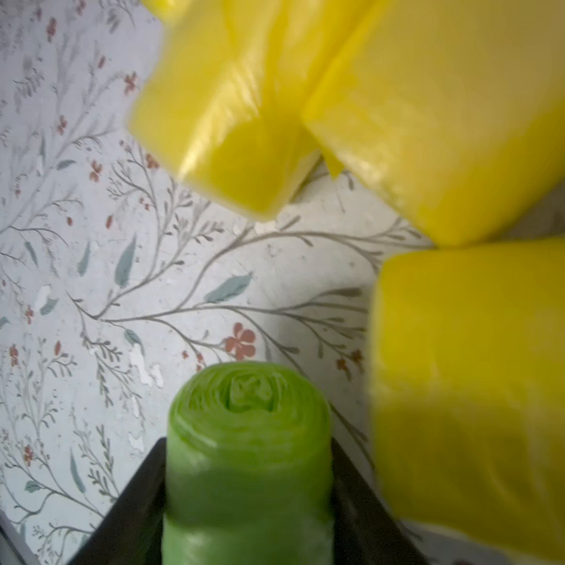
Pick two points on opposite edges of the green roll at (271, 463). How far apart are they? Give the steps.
Actual size ≈ 3.9 cm
Edges: (166, 463), (331, 463)
Size in pixels = 331 - 166 = 165 px
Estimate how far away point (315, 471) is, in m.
0.07
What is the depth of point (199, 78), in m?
0.08
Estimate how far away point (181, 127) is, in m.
0.08
